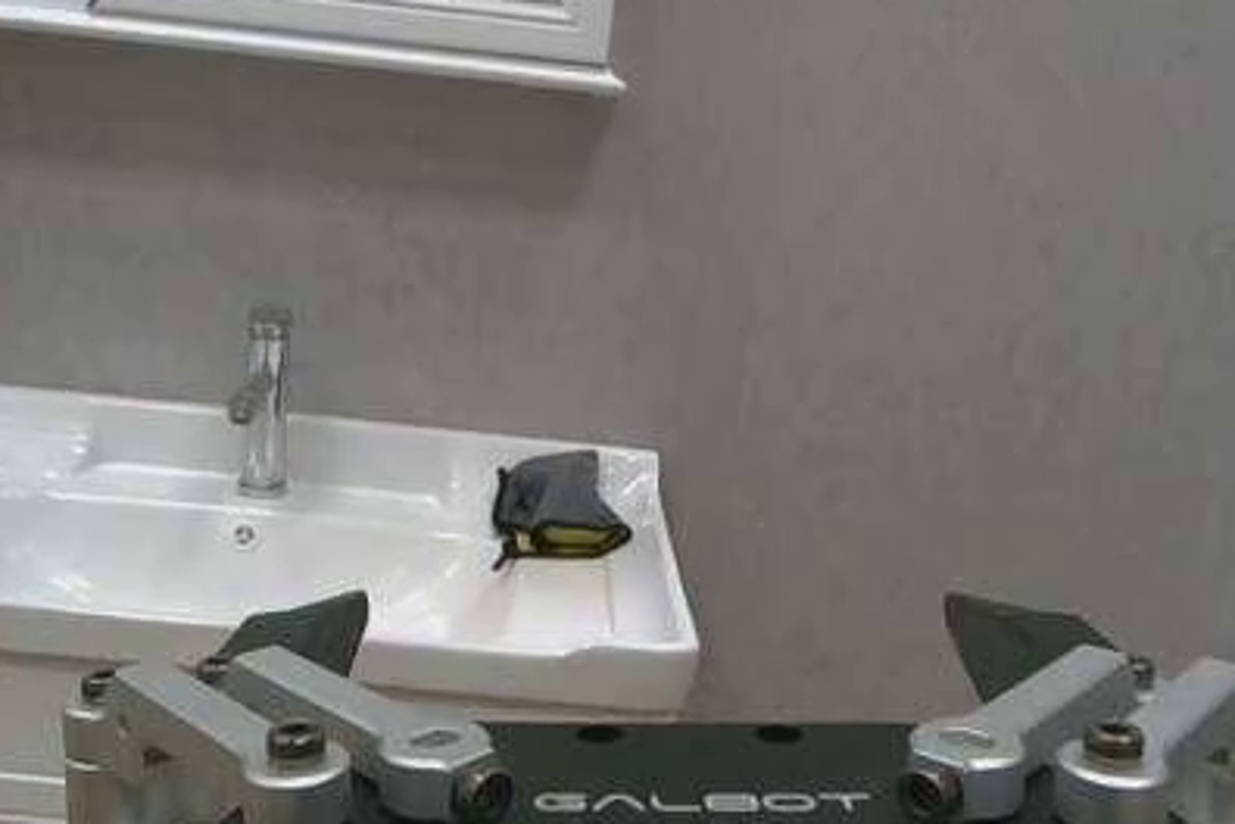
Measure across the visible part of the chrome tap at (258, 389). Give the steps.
Real size ≈ 19.0 cm
Opposite edges: (255, 494), (262, 307)
Size in pixels = √((262 - 255)² + (494 - 307)²) = 187 px
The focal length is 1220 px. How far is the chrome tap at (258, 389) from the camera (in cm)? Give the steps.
Distance from the camera = focal length × real size / size in pixels = 1220 × 19.0 / 187 = 124.0 cm
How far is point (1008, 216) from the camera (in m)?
1.239
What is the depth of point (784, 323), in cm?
125.5
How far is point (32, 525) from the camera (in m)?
1.130
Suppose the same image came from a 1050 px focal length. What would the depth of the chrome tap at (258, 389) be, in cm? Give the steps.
Distance from the camera = focal length × real size / size in pixels = 1050 × 19.0 / 187 = 106.7 cm
